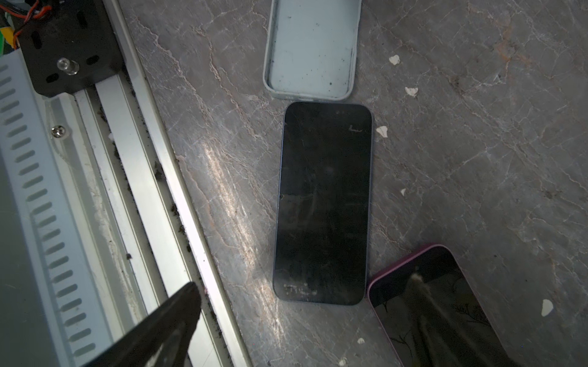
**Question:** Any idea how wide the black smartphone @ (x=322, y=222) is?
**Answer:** 7.1 cm

